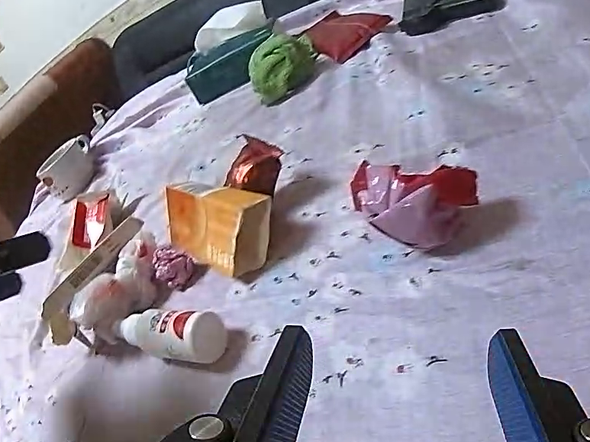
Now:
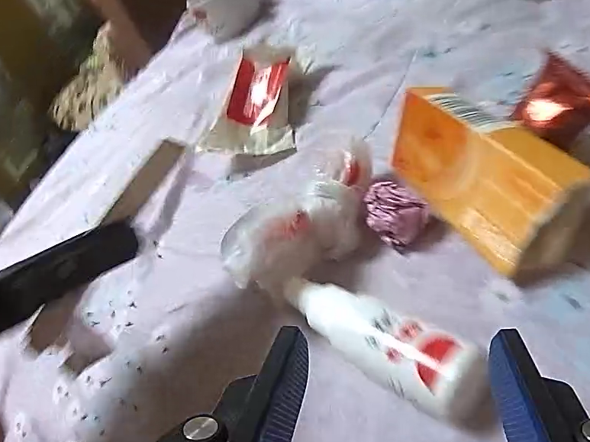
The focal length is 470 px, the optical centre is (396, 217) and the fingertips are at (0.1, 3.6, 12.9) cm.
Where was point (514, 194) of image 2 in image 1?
[223, 224]
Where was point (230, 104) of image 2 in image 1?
[73, 236]
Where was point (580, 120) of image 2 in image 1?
[265, 171]
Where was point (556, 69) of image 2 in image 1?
[250, 144]
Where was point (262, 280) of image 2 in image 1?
[98, 327]
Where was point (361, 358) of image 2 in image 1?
[150, 342]
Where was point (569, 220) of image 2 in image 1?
[265, 231]
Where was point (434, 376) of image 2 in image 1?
[183, 331]
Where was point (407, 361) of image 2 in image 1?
[169, 330]
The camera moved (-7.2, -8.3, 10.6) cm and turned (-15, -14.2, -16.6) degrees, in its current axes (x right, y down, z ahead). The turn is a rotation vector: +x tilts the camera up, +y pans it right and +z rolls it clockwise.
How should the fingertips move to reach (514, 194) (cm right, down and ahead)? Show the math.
Same point in image 1: (223, 224)
Lens distortion: too large to triangulate
Depth ≈ 18.4 cm
Right of the camera ≈ 4.8 cm
Down from the camera ≈ -0.9 cm
From the fingertips = (right, down, depth) - fingertips = (4.8, -0.9, 18.4) - (0.1, 3.6, 12.9) = (4.7, -4.5, 5.5) cm
Between the fingers? no
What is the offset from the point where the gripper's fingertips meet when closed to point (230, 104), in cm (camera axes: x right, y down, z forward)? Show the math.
Same point in image 1: (73, 236)
Lens distortion: too large to triangulate
Depth ≈ 32.3 cm
Right of the camera ≈ -12.2 cm
Down from the camera ≈ -8.3 cm
From the fingertips = (right, down, depth) - fingertips = (-12.2, -8.3, 32.3) - (0.1, 3.6, 12.9) = (-12.3, -11.9, 19.4) cm
Between the fingers? no
